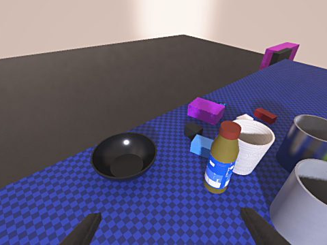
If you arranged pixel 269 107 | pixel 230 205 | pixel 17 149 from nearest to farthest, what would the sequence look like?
pixel 230 205, pixel 269 107, pixel 17 149

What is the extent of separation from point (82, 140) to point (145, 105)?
830mm

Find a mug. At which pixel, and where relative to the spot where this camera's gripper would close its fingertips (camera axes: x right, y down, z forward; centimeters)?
[312, 213], offset (17.8, 6.2, 11.1)

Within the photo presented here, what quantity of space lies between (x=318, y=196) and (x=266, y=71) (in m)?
0.720

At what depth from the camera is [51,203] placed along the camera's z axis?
0.313 metres

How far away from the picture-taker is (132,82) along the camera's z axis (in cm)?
278.5

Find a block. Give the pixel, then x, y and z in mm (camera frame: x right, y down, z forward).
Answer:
(201, 146), at (81, 50, 385)

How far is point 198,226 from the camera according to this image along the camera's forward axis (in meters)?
0.278

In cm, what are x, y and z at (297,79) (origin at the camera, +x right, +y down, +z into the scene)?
(59.0, -18.8, 76.6)

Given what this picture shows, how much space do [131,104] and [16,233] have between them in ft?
6.660

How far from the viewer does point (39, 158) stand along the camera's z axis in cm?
155.0

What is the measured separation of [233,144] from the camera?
262mm

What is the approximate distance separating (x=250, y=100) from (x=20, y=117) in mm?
2273

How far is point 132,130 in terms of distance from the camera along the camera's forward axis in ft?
1.542

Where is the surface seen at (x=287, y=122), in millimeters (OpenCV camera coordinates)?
(360, -1, 505)

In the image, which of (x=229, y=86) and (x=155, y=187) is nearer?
(x=155, y=187)

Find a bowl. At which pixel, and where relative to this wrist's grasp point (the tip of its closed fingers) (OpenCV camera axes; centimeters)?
(123,156), offset (-8.7, 2.1, 28.8)

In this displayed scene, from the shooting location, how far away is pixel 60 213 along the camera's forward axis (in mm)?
298

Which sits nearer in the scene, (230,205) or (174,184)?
(230,205)

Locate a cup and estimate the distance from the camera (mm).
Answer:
(251, 151), 306 mm

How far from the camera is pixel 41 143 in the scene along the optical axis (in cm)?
168.7

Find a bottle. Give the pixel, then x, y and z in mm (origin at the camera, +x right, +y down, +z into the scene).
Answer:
(222, 157), at (89, 53, 271)
